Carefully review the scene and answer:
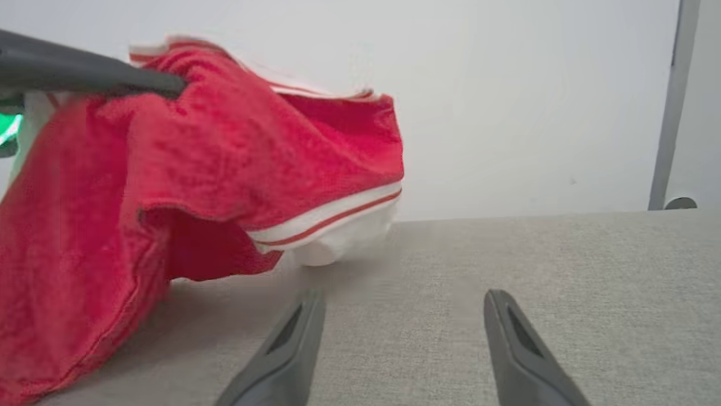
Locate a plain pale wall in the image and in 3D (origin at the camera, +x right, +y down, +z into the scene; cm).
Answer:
[531, 58], at (21.9, -18.5, 51.1)

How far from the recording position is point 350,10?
0.55 meters

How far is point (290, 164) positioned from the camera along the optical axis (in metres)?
0.24

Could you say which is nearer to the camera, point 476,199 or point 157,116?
point 157,116

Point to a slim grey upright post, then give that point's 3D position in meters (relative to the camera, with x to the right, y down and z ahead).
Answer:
[674,74], at (0.395, -0.163, 0.478)

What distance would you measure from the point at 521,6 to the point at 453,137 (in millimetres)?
182

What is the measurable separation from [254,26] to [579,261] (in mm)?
515

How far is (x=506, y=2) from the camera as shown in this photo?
1.624 feet

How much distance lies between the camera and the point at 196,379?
0.849ft

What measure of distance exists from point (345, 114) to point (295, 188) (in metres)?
0.08

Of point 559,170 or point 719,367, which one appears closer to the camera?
point 719,367

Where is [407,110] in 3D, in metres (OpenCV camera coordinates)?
(0.067, -0.130, 0.576)

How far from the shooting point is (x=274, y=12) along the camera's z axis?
1.877ft

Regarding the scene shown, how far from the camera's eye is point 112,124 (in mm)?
208

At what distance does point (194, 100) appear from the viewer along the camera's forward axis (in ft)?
0.70

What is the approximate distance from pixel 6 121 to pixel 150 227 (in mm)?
84

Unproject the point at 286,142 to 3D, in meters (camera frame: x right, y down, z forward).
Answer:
(-0.041, -0.034, 0.238)

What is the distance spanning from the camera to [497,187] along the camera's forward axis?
58.7cm

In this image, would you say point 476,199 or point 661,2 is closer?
point 661,2
